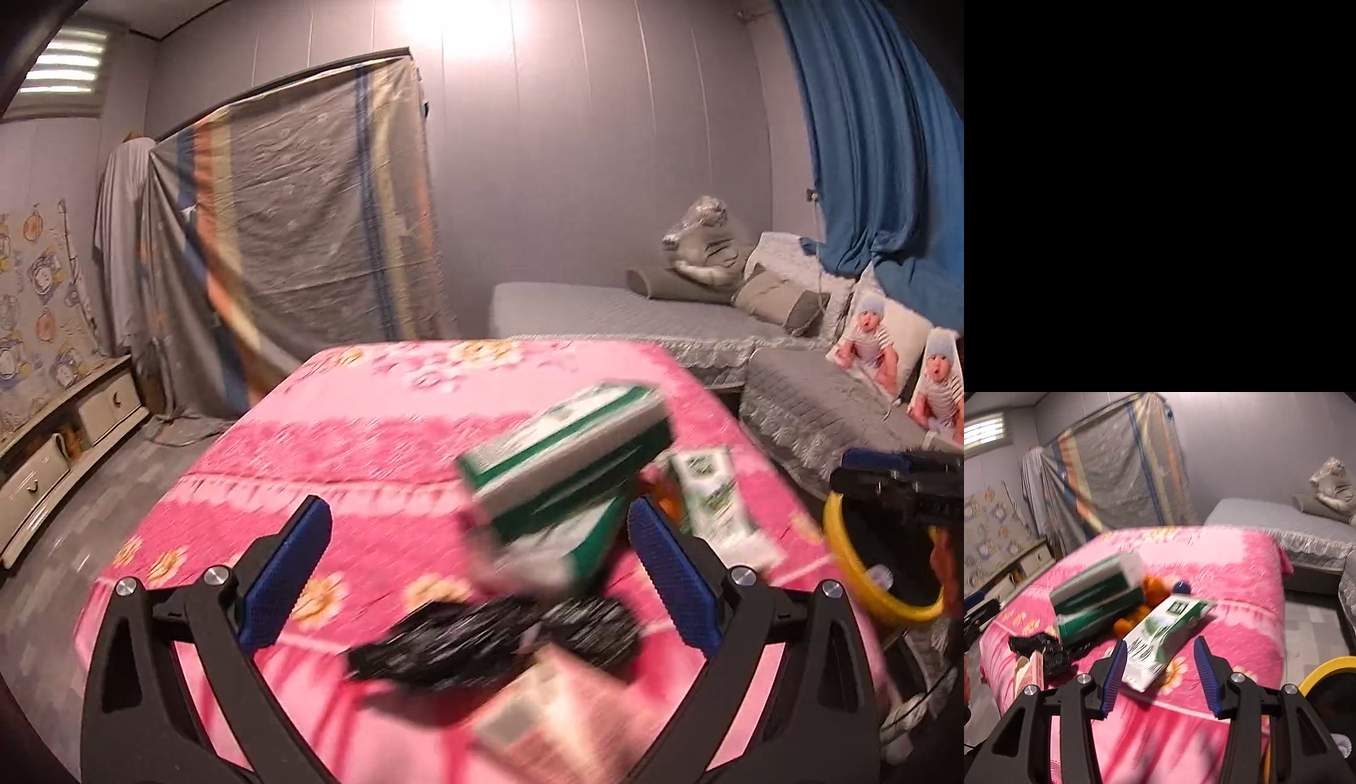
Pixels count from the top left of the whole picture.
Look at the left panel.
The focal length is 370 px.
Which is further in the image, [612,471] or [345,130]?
[345,130]

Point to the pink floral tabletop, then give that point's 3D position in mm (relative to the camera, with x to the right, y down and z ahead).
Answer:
[338, 434], at (-183, 54, 443)

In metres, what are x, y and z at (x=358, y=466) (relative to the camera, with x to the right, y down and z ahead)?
(-0.136, 0.082, 0.384)

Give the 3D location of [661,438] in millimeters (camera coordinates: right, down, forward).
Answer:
(134, 35, 253)

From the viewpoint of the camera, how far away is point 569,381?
0.55 m

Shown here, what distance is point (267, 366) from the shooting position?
60.99 inches

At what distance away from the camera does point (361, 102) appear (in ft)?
3.68

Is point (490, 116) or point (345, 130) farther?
point (490, 116)

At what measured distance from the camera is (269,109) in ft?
3.53

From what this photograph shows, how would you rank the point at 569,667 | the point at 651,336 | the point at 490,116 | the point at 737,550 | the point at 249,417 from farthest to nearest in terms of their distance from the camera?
the point at 490,116
the point at 651,336
the point at 249,417
the point at 737,550
the point at 569,667

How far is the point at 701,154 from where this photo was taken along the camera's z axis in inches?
64.38

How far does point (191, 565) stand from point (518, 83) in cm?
228.7

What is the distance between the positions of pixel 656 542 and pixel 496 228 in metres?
2.02

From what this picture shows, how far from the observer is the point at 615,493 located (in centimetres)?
24.8

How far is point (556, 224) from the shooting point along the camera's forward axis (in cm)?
186.7

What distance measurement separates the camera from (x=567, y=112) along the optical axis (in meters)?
1.58

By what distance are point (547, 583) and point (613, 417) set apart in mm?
121

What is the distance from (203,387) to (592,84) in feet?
9.02
